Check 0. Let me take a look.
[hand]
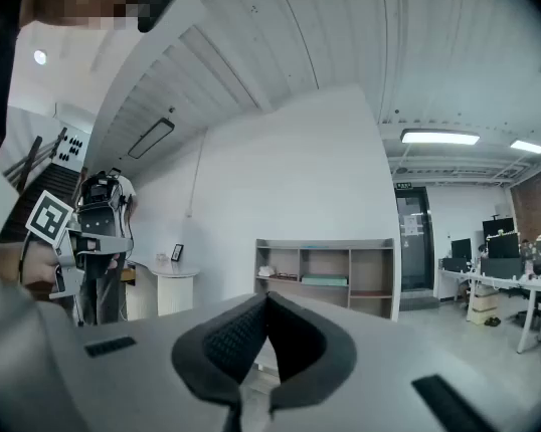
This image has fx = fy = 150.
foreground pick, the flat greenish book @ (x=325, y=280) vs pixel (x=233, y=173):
The flat greenish book @ (x=325, y=280)
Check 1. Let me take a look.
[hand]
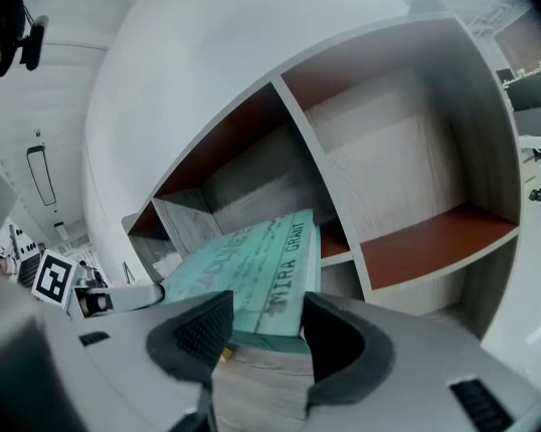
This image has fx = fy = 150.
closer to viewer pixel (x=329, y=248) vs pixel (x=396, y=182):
Pixel (x=329, y=248)
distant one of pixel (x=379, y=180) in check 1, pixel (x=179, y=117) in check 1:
Pixel (x=179, y=117) in check 1
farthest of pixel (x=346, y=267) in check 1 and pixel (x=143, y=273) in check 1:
Pixel (x=143, y=273) in check 1
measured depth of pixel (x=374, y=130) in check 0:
0.969 meters
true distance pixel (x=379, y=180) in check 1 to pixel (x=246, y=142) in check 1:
0.245 meters
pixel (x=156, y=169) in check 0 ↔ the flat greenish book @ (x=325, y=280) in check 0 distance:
3.153 meters
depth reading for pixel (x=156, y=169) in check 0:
2.369 meters
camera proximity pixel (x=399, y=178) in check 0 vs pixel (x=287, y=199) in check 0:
Pixel (x=287, y=199) in check 0
